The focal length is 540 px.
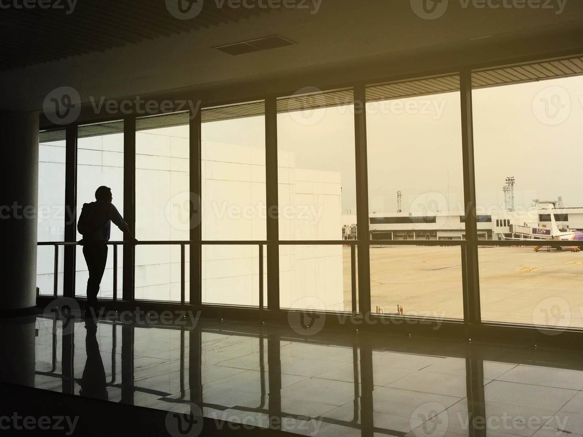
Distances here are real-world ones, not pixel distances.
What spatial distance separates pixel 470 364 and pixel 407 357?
476 millimetres

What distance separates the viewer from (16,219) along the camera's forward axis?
6.49 metres

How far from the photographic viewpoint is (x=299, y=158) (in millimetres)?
5816

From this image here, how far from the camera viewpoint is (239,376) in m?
3.62

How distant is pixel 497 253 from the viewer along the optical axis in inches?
182

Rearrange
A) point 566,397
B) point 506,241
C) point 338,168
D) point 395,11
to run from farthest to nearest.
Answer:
point 338,168 > point 506,241 > point 395,11 > point 566,397

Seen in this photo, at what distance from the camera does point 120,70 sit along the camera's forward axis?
504cm

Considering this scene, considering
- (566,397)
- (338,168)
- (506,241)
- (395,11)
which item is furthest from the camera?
(338,168)

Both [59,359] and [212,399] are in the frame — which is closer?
[212,399]

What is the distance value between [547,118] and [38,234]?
252 inches

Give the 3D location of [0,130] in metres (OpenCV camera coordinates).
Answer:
(-3.50, -1.05, 6.48)

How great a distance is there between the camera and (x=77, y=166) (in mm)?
7223

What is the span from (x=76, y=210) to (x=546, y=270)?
572 cm

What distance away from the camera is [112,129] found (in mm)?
7020

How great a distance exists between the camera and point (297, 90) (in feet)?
18.5

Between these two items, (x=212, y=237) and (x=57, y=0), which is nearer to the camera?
(x=57, y=0)

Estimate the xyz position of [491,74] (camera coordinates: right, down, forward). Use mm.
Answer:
(1772, -1276, 4789)

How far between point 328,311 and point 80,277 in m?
3.62

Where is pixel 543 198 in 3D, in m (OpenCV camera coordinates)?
(2.12, -0.17, 4.53)

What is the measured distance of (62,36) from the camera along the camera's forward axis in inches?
164

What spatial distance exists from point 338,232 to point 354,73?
62.3 inches

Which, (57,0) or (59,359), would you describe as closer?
(57,0)

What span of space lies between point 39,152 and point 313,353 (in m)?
5.29
